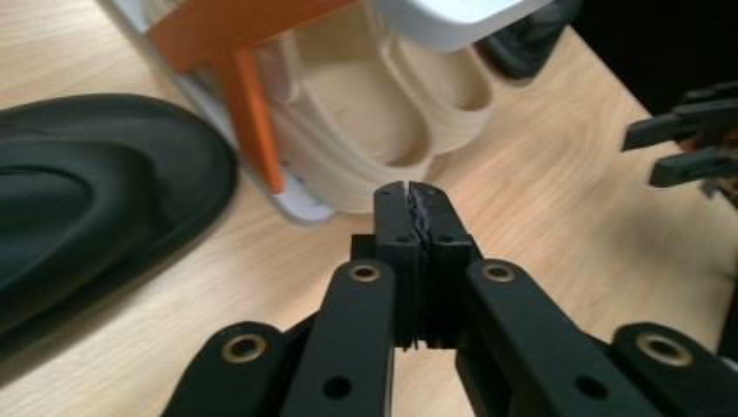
### Looking at this photo, is the black slipper at (96, 191) farther from the camera than the point at (281, 238)?
No.

### Would you say the point at (677, 86) sits under 1000 millimetres away from the camera?
Yes.

### How far into the scene is the point at (67, 190), counting from the camera (mm)? A rough figure will do. Spell it out.
One hundred sixty millimetres.

### is the point at (338, 251) nearer to camera compared to the point at (53, 348)
No.

### Roughly how far is the black slipper at (96, 191) from the point at (281, 238) in the actual scene (mm)? A rough figure will do. Spell it out.
One hundred six millimetres.

